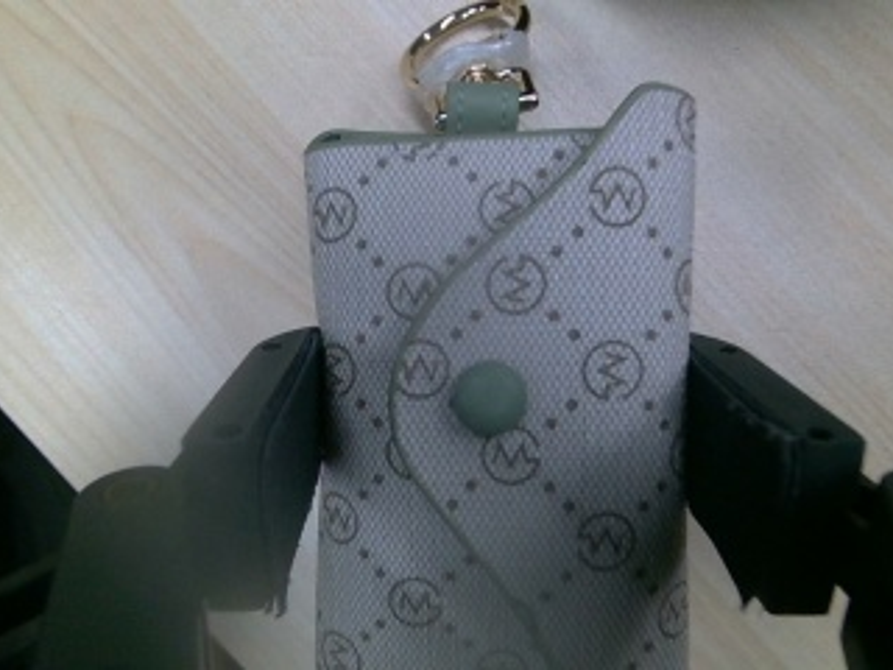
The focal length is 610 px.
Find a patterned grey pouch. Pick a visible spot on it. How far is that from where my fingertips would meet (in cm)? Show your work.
Where the fingertips would meet: at (485, 369), depth ≈ 11.2 cm
Patterned grey pouch: at (500, 241), depth ≈ 8.1 cm
Forward = object depth - fingertip depth = 8.1 - 11.2 = -3.1 cm
Right of the fingertips ≈ 0.0 cm
Down from the fingertips ≈ -1.9 cm
Straight-line distance = sqrt(forward^2 + right^2 + down^2) = sqrt((-3.1)^2 + 0.0^2 + (-1.9)^2) = 3.6 cm
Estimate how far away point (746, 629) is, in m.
0.15
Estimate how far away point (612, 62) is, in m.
0.13
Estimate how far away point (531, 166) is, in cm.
8.2
